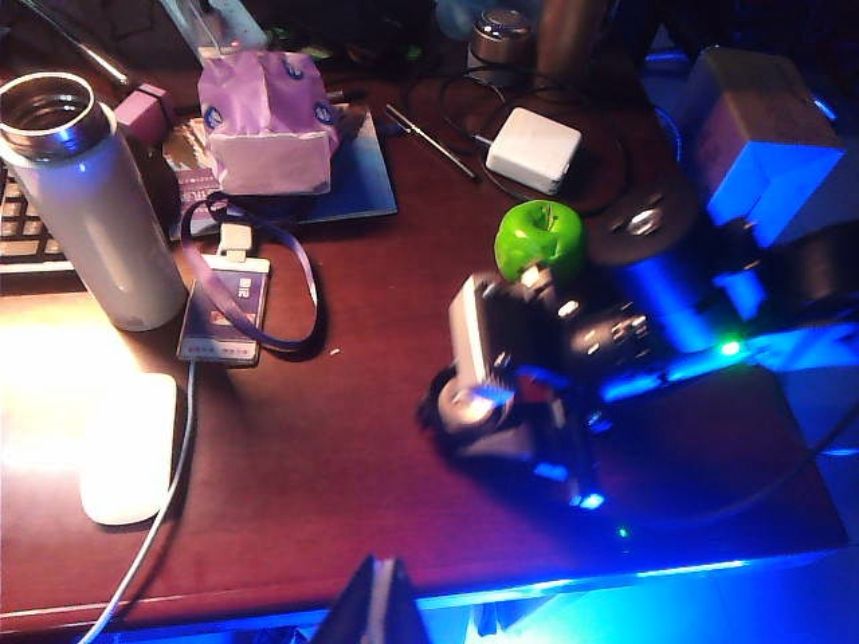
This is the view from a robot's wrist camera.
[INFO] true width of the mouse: 70 millimeters
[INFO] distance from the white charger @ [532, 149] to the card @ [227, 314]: 339 millimeters
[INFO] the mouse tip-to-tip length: 113 millimeters
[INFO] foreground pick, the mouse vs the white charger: the mouse
